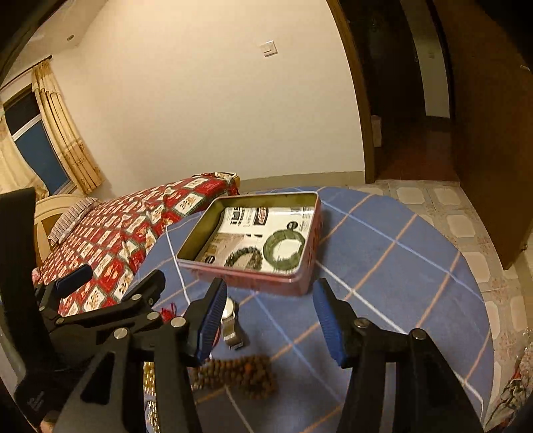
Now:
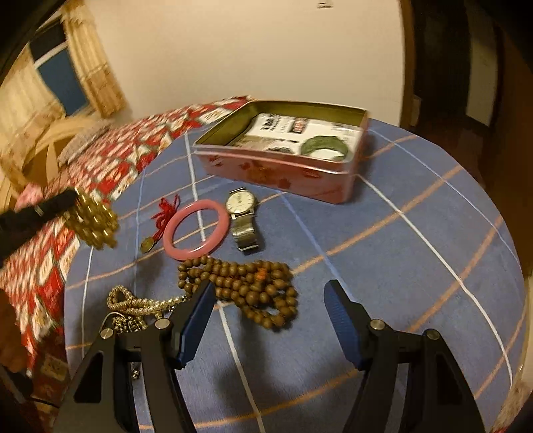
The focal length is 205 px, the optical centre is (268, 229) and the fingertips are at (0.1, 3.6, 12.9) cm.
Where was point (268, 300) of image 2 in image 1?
[257, 383]
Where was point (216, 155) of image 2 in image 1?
[197, 269]
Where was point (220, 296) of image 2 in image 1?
[224, 382]
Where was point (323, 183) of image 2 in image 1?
[284, 286]
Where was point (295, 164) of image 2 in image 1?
[260, 276]
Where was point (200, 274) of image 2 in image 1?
[207, 371]
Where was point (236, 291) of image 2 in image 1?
[233, 379]
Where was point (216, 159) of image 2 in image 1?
[197, 270]
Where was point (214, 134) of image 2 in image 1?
[190, 242]
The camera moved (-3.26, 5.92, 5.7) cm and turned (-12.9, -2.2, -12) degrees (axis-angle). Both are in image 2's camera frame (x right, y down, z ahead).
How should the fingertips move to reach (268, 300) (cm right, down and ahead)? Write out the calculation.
In image 1: (257, 383)
Lens distortion: too large to triangulate
Depth by eye ≈ 13.6 cm
Right of the camera ≈ 0.0 cm
Down from the camera ≈ 4.9 cm
From the fingertips = (right, down, depth) − fingertips = (0.0, 4.9, 13.6) − (0.1, 3.6, 12.9) = (-0.1, 1.3, 0.7) cm
Between the fingers? maybe
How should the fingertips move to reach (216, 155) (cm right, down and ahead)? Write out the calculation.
In image 1: (197, 269)
Lens distortion: too large to triangulate
Depth by eye ≈ 22.7 cm
Right of the camera ≈ -6.2 cm
Down from the camera ≈ -8.8 cm
From the fingertips = (right, down, depth) − fingertips = (-6.2, -8.8, 22.7) − (0.1, 3.6, 12.9) = (-6.3, -12.4, 9.8) cm
Between the fingers? no
